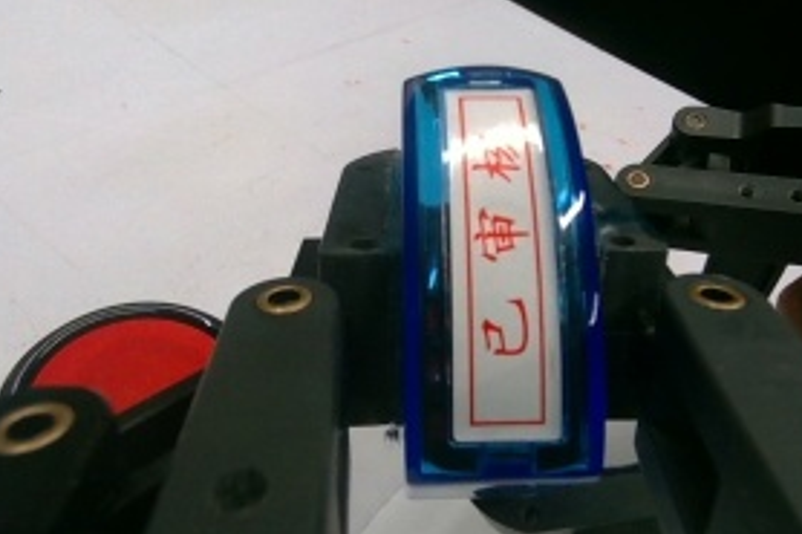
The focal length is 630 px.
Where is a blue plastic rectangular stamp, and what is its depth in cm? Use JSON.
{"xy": [506, 365], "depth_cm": 7.9}
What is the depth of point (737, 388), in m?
0.062
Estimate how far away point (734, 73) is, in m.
0.575
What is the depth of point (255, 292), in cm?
7.8
